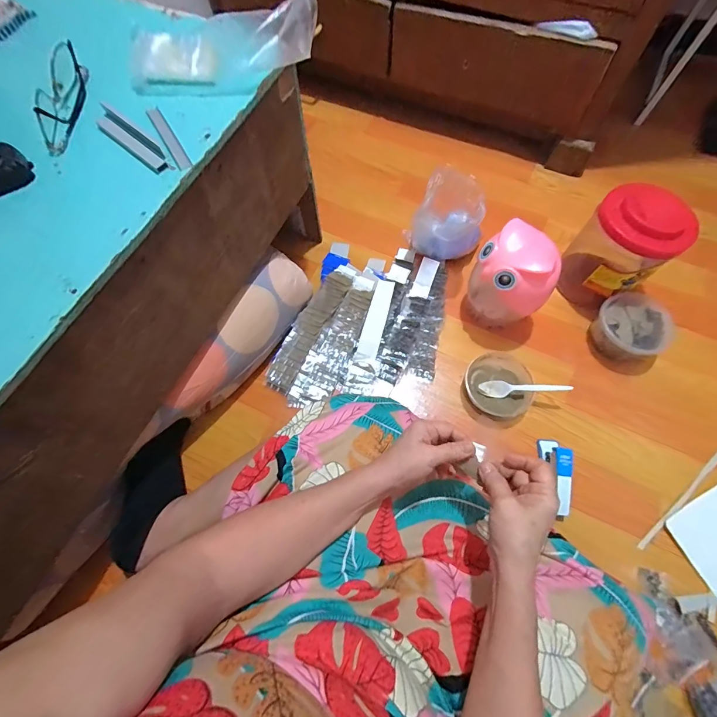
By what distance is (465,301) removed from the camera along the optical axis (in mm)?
706

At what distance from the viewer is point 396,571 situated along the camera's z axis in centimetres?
42.7

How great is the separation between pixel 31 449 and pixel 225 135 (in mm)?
375

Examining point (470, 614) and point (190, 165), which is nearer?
point (190, 165)

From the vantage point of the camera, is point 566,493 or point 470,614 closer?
point 470,614

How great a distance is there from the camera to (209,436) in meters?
0.617

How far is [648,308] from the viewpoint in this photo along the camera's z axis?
2.045 ft

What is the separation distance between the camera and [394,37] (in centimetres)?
74.3

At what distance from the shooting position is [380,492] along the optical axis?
1.345ft

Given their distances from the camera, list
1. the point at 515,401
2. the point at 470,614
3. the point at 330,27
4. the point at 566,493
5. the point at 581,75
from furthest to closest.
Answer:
the point at 330,27 → the point at 581,75 → the point at 515,401 → the point at 566,493 → the point at 470,614

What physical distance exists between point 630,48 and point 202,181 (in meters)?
0.761

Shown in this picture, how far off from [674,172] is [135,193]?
1.140 metres

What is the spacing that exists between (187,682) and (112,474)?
0.296 m

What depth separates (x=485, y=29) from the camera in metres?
0.690

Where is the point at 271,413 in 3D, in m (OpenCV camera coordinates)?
(-0.159, 0.100, 0.653)

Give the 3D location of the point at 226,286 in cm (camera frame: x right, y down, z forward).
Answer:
(-18.9, -10.4, 51.5)

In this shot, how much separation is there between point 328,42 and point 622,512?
108.7 centimetres

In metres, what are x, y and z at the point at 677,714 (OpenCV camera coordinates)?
(0.407, 0.454, 0.456)

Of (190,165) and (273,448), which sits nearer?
(190,165)

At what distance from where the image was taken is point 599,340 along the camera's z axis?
651 mm

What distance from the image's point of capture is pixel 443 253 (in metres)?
0.690

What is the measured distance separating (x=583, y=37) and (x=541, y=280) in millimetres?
460

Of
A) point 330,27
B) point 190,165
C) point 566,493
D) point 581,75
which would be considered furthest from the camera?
point 330,27
